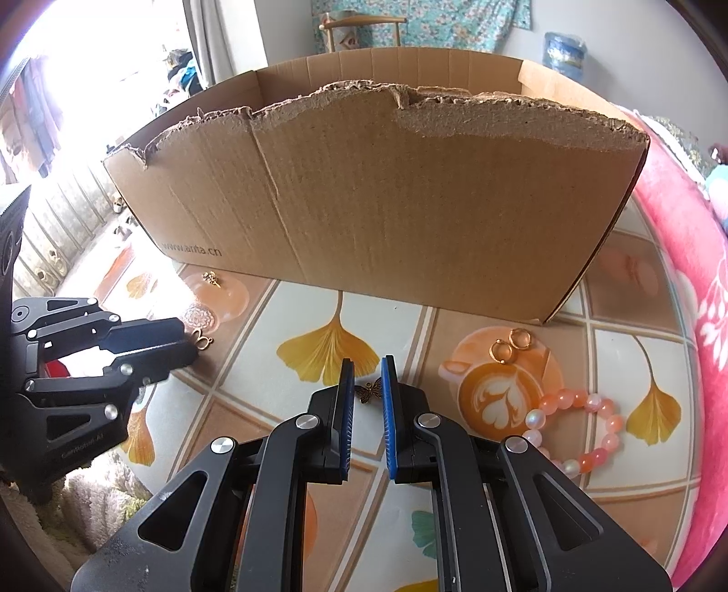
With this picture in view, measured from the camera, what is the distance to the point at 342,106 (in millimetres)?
72

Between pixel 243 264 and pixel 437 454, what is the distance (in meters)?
0.161

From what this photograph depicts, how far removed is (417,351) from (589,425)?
0.104m

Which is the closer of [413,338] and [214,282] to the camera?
[413,338]

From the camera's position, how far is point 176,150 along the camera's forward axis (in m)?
0.097

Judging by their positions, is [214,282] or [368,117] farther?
[214,282]

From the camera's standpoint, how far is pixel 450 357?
0.443 ft

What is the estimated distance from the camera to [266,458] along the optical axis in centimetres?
6.2

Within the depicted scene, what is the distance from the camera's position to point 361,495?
0.100m

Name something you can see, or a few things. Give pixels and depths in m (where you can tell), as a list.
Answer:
- pink bead bracelet [578,427]
- torn cardboard box [387,205]: 0.103 m
- bronze butterfly charm [369,392]: 0.129 m

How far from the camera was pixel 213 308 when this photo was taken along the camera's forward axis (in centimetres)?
16.8

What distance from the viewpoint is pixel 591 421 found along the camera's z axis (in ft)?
0.332

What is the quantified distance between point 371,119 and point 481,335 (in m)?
0.115

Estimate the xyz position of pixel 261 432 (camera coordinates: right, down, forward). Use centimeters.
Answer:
(-5.5, 6.6, 12.0)

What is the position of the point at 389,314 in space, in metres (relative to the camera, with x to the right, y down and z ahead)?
(0.010, 0.008, 0.153)

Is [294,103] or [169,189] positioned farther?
[169,189]

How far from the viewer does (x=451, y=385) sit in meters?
0.127

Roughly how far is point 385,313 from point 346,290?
0.091ft
